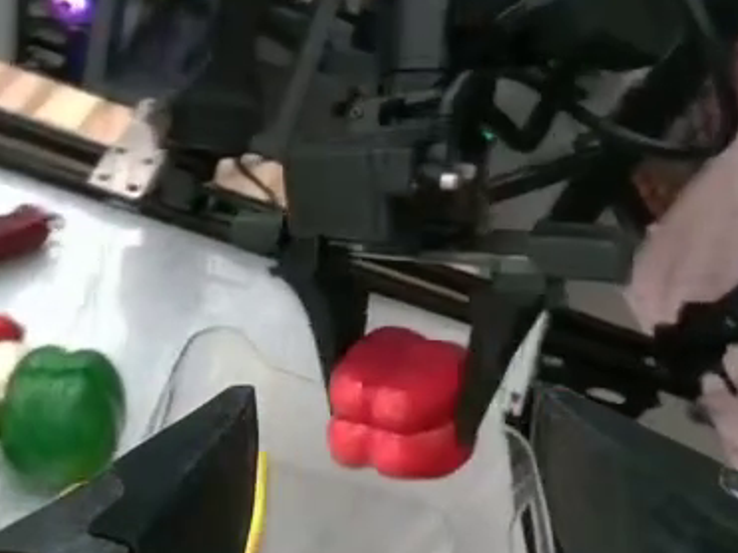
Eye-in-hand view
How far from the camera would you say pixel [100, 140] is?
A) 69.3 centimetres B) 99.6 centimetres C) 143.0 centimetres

A

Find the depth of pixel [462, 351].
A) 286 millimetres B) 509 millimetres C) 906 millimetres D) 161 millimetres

A

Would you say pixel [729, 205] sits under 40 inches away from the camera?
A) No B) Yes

A

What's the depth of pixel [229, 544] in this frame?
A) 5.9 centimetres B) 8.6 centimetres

B

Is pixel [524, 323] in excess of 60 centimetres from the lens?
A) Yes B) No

B

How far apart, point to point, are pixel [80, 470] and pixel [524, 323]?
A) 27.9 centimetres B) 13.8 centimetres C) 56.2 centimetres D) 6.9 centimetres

A

